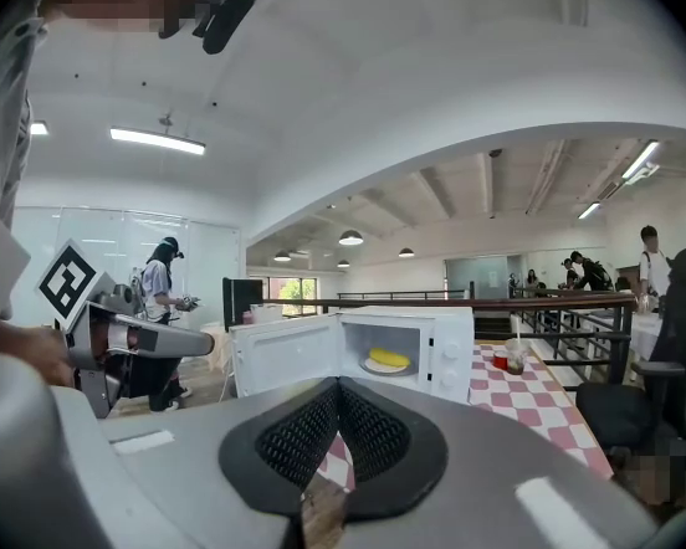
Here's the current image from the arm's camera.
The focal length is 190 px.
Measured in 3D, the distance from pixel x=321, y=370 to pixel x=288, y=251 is 5.40 m.
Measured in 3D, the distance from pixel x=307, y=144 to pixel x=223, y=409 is 3.00 m.
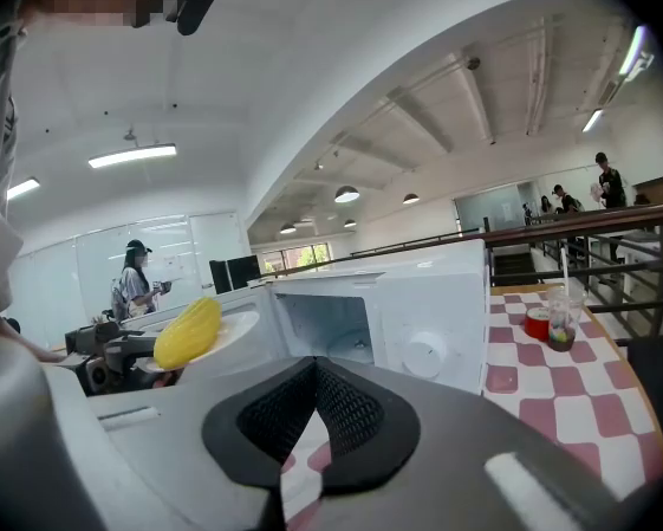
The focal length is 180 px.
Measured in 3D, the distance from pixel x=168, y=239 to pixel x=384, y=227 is 5.69 m.
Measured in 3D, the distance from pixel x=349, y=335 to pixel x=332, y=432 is 0.43 m.
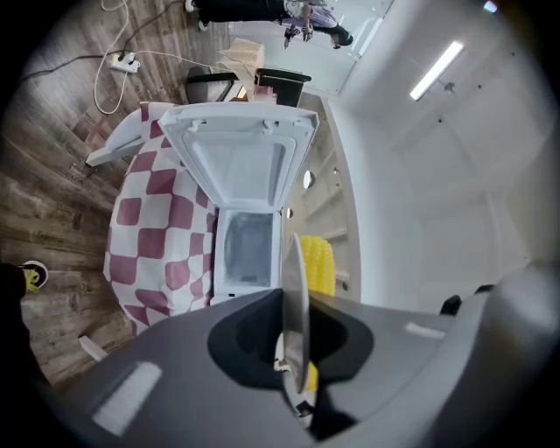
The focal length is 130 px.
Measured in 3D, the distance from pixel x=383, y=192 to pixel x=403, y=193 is 0.61 m.
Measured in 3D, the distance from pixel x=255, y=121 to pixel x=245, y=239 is 0.40 m.
